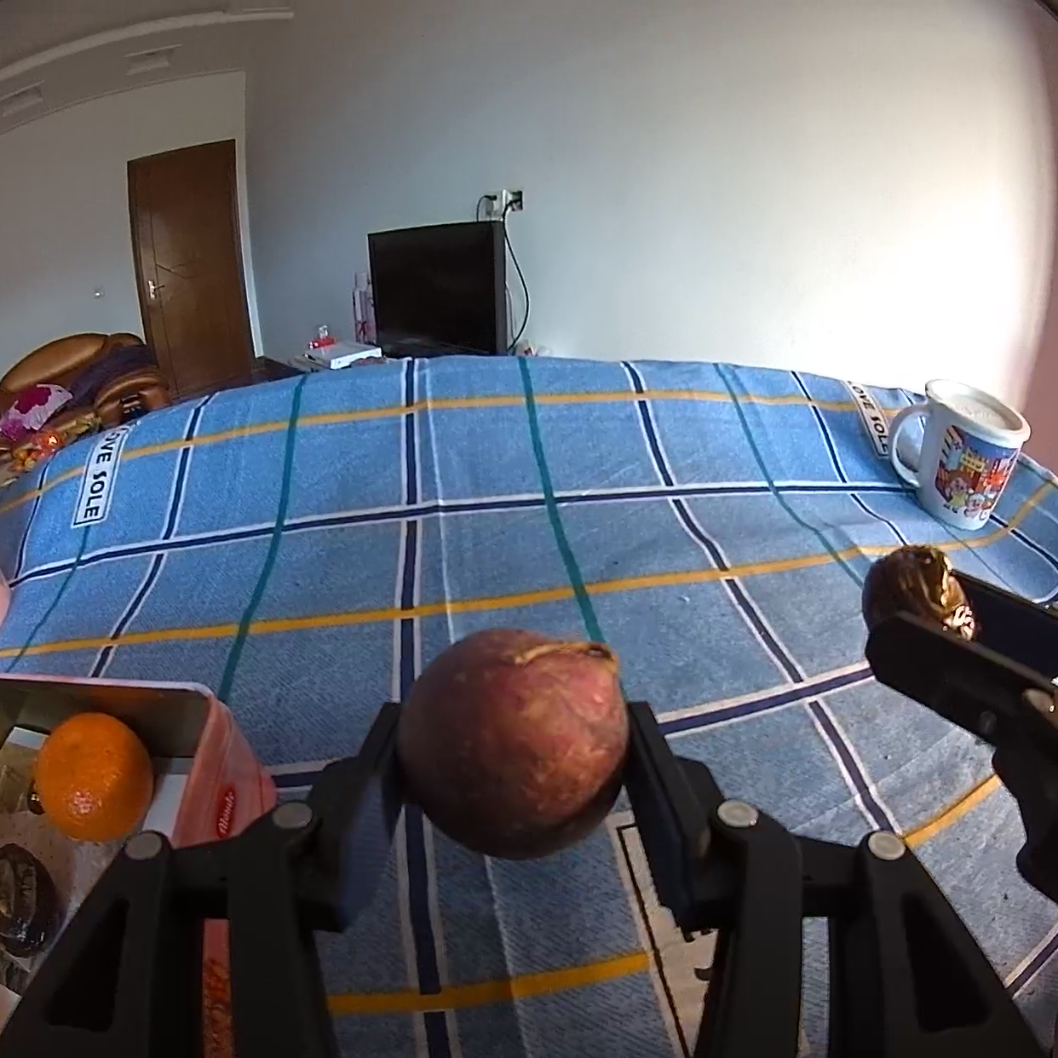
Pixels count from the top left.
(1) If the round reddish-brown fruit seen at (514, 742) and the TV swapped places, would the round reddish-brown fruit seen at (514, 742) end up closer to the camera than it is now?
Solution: no
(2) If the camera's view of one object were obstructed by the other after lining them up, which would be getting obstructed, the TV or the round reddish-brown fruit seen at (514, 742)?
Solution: the TV
